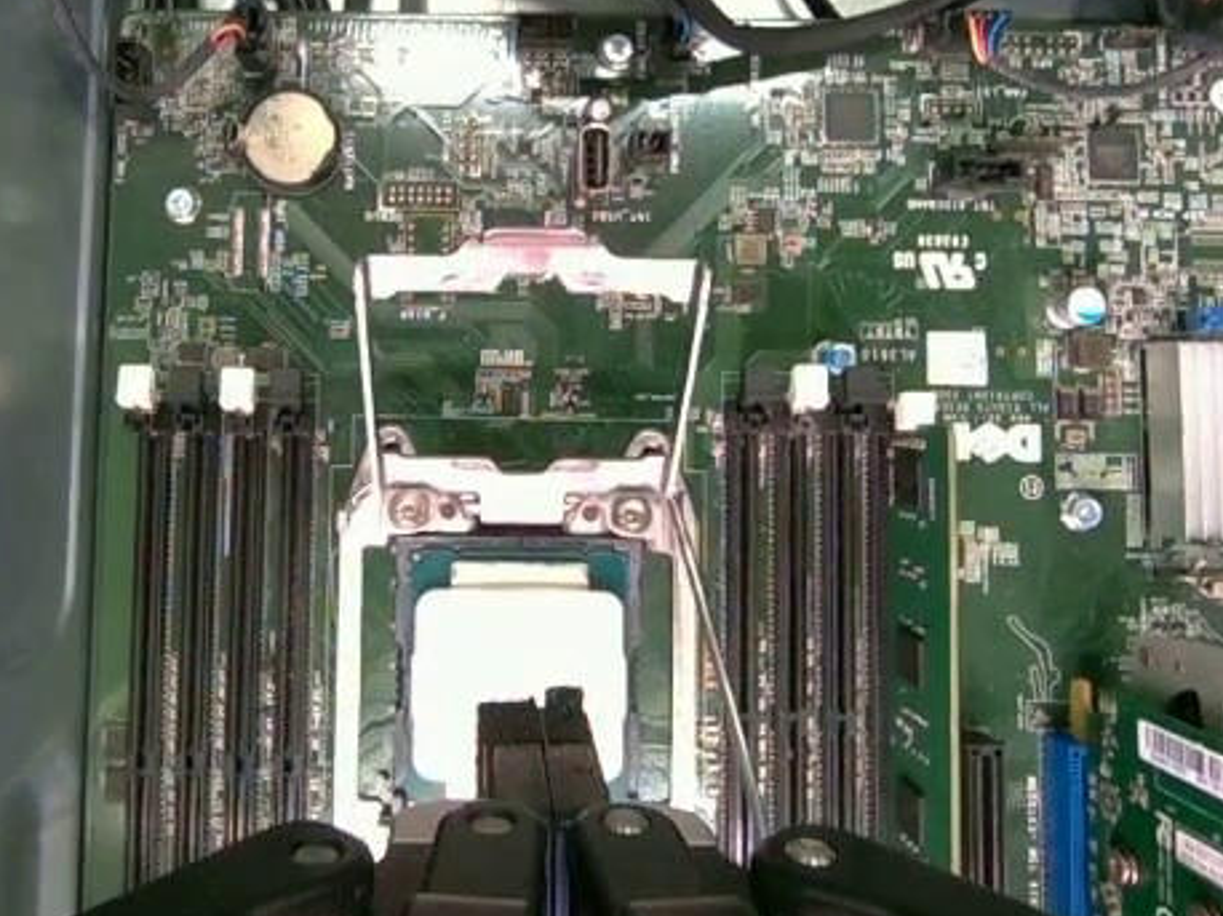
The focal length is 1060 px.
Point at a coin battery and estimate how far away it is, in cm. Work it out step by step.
Position in the image: (287, 140)
Edge pixels: (254, 106), (327, 179)
Apparent span = √((327 - 254)² + (179 - 106)²) = 103 px
Real span ≈ 2.2 cm
Distance = focal length × real span / apparent span = 1060 × 2.2 / 103 = 22.6 cm
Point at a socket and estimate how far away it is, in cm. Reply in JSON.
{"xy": [407, 660], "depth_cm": 21.7}
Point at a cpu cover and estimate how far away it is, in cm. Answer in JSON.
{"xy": [535, 273], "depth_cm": 22.9}
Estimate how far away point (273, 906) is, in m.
0.091
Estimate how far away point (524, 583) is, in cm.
21.8
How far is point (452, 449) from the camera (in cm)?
22.7
